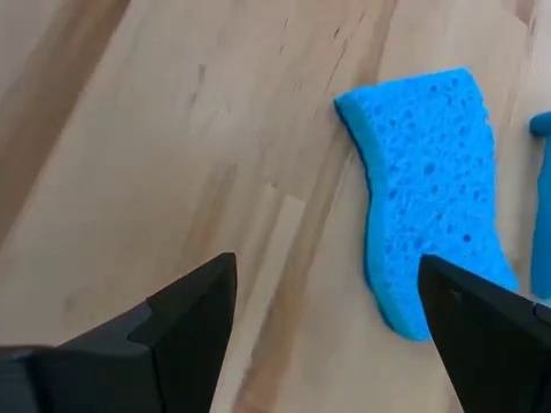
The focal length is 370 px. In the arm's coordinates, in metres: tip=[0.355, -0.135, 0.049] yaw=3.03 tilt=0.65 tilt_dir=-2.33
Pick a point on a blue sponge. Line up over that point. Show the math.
Blue sponge: pixel (431, 189)
Where the gripper would land: (286, 273)
Gap right in the image ≈ 0.056 m
Gap up in the image ≈ 0.033 m
Image right, in the arm's axes = (cos(yaw), sin(yaw)) = (cos(3.03), sin(3.03)) = (-0.994, 0.111)
Image up, in the arm's axes = (-sin(yaw), cos(yaw)) = (-0.111, -0.994)
Move = gap right · image right + gap up · image up = 0.056 · (-0.994, 0.111) + 0.033 · (-0.111, -0.994) = (-0.059, -0.027) m
New position = tip + move = (0.355, -0.135) + (-0.059, -0.027) = (0.296, -0.162) m
Distance to move = √((-0.059)² + (-0.027)²) = 0.065 m
Lined up to begin with (within 0.02 m)? 0.065 ≥ 0.02, so no
